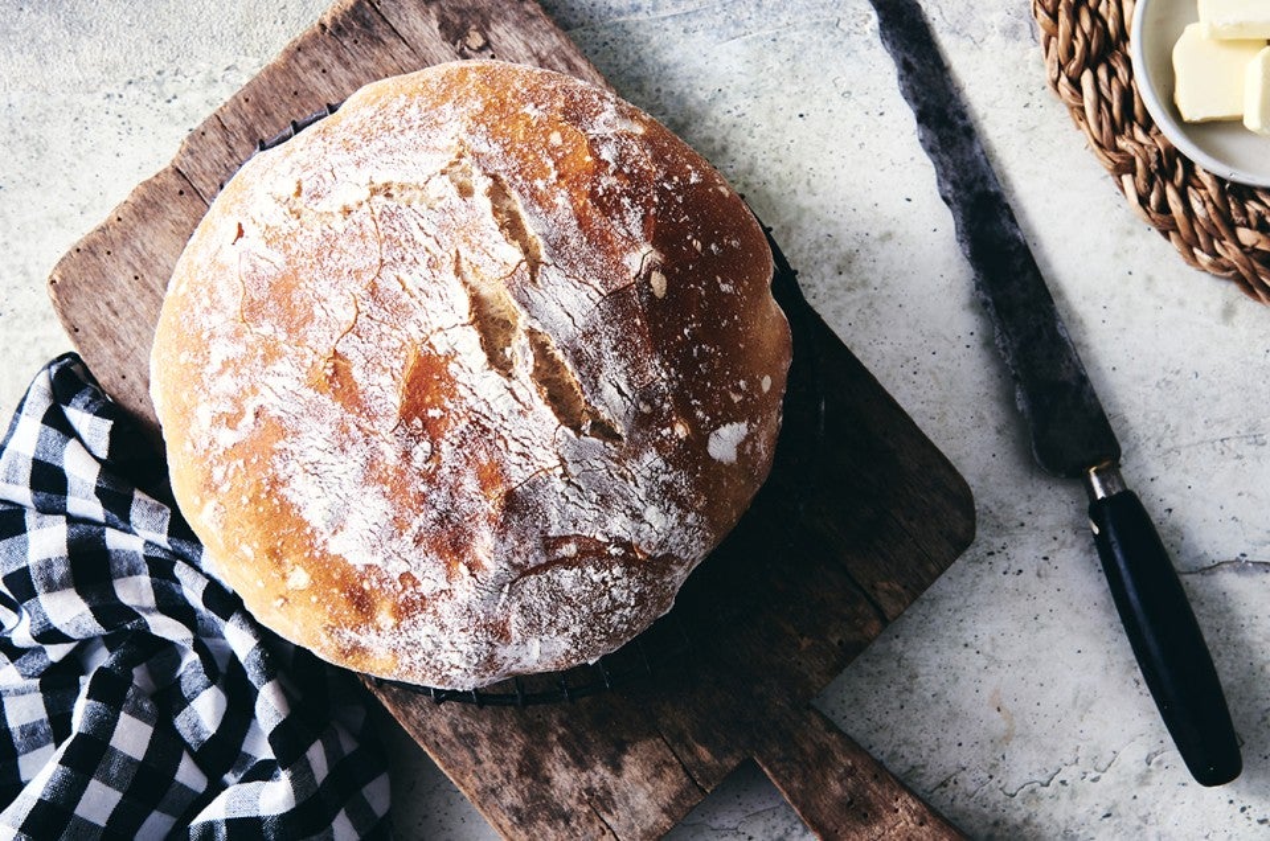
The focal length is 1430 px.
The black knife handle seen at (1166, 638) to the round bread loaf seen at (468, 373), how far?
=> Estimated: 32.1 centimetres.
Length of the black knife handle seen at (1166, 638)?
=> Probably 13.2 centimetres.
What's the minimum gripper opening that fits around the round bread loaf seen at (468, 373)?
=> About 22.9 centimetres.
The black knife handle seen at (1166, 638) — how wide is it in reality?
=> Close to 2.9 centimetres.
